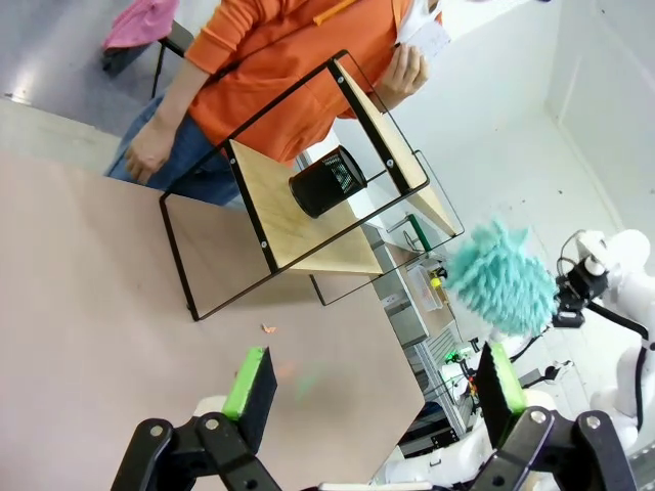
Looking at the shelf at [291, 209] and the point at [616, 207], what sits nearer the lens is the shelf at [291, 209].
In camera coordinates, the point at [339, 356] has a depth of 0.8 m.
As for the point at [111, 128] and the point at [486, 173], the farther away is the point at [486, 173].
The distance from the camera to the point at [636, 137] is 1.9 m.
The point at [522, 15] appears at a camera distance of 1.9 m.
